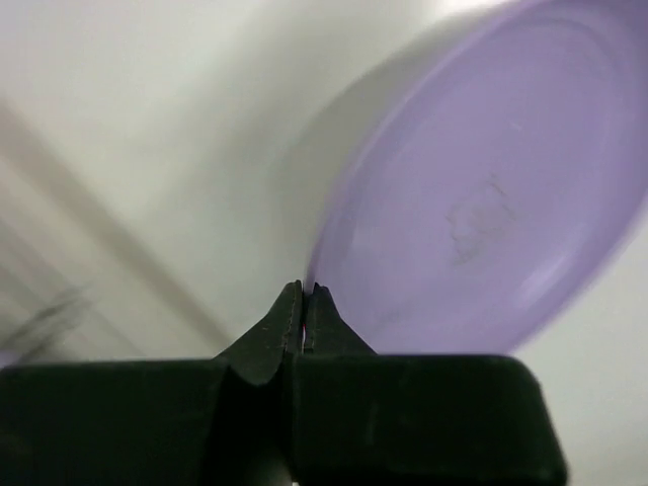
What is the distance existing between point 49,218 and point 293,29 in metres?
0.24

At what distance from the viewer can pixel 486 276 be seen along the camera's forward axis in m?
0.19

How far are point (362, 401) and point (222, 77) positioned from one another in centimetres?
24.7

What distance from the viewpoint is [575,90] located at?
15.6cm

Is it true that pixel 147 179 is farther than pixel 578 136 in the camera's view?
Yes

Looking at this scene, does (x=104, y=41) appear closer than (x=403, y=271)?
No

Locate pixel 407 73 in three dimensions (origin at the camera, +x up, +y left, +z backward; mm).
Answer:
(95, -44, -220)

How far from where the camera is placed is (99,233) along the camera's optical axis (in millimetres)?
306

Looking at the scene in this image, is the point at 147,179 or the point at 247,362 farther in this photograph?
the point at 147,179

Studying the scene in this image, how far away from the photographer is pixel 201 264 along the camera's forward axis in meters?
0.31

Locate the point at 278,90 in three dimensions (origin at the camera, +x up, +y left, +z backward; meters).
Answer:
(0.092, 0.029, -0.238)

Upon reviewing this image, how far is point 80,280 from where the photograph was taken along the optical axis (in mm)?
329

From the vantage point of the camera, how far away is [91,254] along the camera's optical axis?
1.031 ft

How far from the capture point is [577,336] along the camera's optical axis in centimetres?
27.6

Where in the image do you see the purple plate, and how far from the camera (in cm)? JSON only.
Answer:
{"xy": [486, 224], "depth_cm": 17.7}

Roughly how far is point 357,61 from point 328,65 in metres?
0.02

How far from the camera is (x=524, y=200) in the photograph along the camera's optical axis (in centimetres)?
17.7

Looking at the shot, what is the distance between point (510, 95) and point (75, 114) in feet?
0.90
